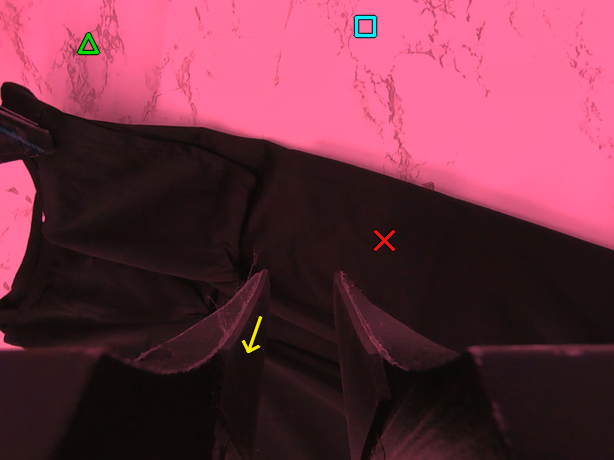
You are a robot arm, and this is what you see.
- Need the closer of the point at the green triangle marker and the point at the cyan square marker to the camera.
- The point at the cyan square marker.
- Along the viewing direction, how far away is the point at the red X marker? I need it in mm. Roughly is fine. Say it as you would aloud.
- Two hundred twenty-three millimetres.
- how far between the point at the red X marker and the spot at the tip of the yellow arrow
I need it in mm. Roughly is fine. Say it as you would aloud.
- One hundred forty millimetres.
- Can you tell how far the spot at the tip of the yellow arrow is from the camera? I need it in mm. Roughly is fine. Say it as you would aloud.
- One hundred millimetres.
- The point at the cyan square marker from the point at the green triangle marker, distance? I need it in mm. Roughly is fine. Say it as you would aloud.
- Two hundred twenty-two millimetres.
